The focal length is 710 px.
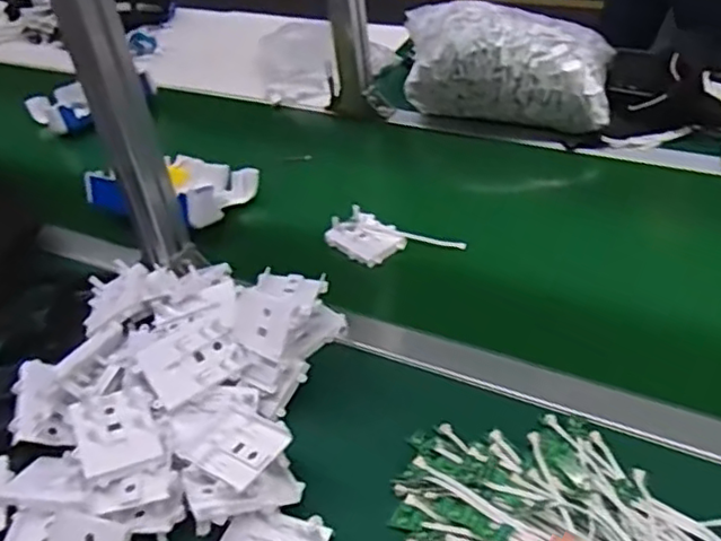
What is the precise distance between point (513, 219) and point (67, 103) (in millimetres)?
724

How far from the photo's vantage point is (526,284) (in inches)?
42.66

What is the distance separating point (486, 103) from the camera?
0.966 metres

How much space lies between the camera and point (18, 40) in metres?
1.398

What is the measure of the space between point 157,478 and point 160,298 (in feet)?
0.610

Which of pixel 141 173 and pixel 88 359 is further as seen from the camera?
pixel 141 173

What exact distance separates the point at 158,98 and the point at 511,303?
0.671 meters

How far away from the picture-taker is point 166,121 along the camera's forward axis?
47.06 inches

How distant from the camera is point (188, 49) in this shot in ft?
4.567

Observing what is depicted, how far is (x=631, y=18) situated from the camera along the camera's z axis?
5.431 ft

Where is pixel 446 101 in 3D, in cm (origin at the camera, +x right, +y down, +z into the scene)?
(12.1, -23.8, 98.2)

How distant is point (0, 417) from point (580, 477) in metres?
0.499

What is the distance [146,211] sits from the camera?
0.772m

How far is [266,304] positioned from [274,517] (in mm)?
182

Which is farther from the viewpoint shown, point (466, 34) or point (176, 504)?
point (466, 34)

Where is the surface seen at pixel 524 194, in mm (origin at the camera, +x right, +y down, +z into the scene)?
(242, -112, 1031)

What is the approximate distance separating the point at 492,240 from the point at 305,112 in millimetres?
364

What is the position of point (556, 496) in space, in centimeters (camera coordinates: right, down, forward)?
(14.7, 16.9, 53.3)

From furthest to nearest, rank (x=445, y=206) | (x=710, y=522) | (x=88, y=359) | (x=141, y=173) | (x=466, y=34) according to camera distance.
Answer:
(x=445, y=206) → (x=466, y=34) → (x=141, y=173) → (x=88, y=359) → (x=710, y=522)

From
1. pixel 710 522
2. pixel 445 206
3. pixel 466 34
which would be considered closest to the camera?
pixel 710 522

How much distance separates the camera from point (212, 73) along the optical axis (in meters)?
1.410

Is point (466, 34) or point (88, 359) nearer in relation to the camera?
point (88, 359)

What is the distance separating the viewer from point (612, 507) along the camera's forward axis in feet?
1.751
